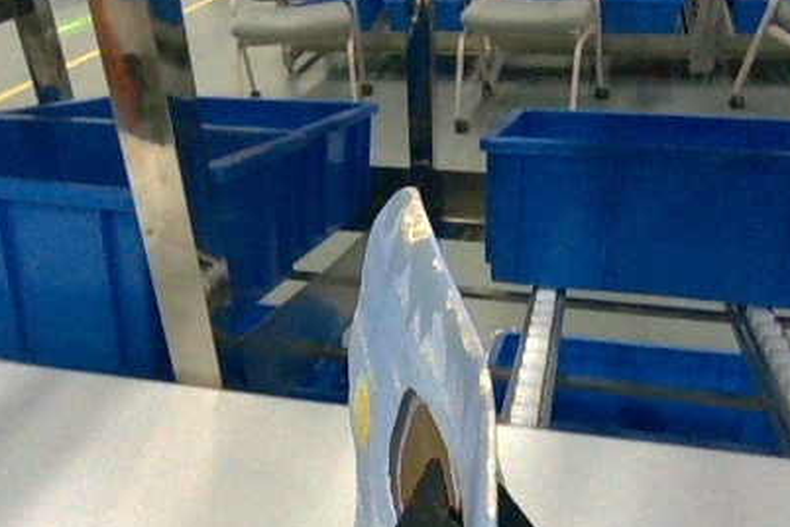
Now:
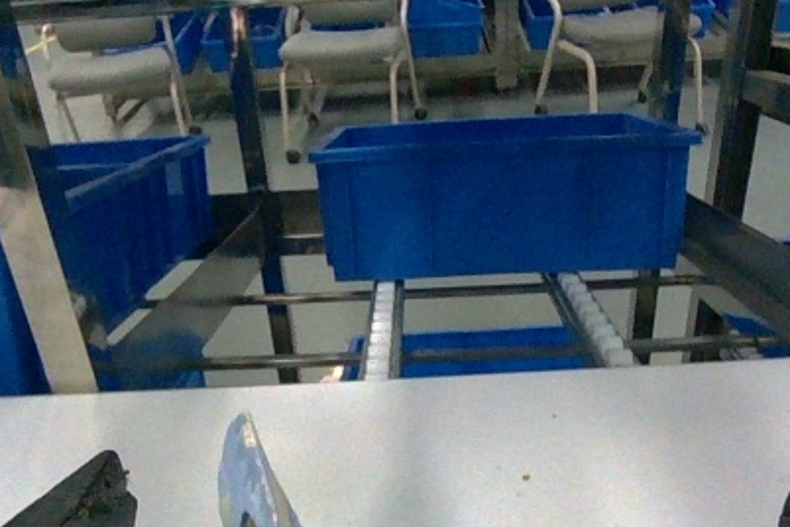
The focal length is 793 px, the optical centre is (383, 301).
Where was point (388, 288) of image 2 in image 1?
[548, 297]
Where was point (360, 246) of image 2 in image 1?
[524, 246]
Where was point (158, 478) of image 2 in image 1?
[268, 507]
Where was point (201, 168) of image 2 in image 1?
[365, 137]
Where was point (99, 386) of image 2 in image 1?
[223, 381]
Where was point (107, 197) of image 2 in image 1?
[263, 167]
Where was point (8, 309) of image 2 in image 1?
[145, 283]
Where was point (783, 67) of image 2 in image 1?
out of view
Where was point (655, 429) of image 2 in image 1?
out of view
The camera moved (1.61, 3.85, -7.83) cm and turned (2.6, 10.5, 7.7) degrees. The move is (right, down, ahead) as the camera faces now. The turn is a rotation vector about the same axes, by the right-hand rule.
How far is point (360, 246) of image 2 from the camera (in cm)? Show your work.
In image 1: (524, 246)
Lens distortion: small
Without the rotation = (524, 246) rotated by (-2.6, -10.5, -7.7) degrees = (371, 274)
Shift in y = 274 − 246 = 28 px
Pixels from centre = 274 − 301 = -27 px
Depth = (focal length × move down − pixels from centre × move ahead) / shift = (793 × 3.85 − (-27) × (-7.83)) / 28 = (3053.05 − 211.41) / 28 = 2841.64 / 28 = 101.5 cm
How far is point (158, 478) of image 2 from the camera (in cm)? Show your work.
In image 1: (268, 507)
Lens distortion: small
Without the rotation = (268, 507) rotated by (-2.6, -10.5, -7.7) degrees = (145, 580)
Shift in y = 580 − 478 = 102 px
Pixels from centre = 580 − 301 = 279 px
Depth = (focal length × move down − pixels from centre × move ahead) / shift = (793 × 3.85 − 279 × (-7.83)) / 102 = (3053.05 − (-2184.57)) / 102 = 5237.62 / 102 = 51.3 cm
